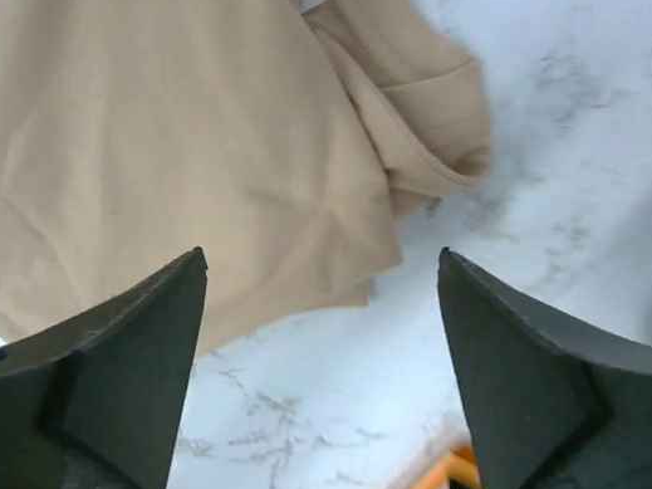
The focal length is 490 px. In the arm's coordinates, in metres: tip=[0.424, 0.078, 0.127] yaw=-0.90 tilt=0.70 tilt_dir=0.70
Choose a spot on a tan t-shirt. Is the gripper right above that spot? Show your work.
Tan t-shirt: pixel (141, 103)
Where the gripper would land: (326, 211)
Error right in the image: about -0.083 m
Error up in the image: about 0.049 m
Image right, in the arm's axes = (cos(yaw), sin(yaw)) = (cos(-0.90), sin(-0.90)) = (0.622, -0.783)
Image up, in the arm's axes = (-sin(yaw), cos(yaw)) = (0.783, 0.622)
Move = error right * image right + error up * image up = -0.083 * (0.622, -0.783) + 0.049 * (0.783, 0.622) = (-0.013, 0.095) m
Target = tip + move = (0.424, 0.078) + (-0.013, 0.095) = (0.411, 0.173) m
Length of the move = sqrt((-0.013)^2 + 0.095^2) = 0.096 m
Lined up (within 0.02 m)? 0.096 >= 0.02, so no
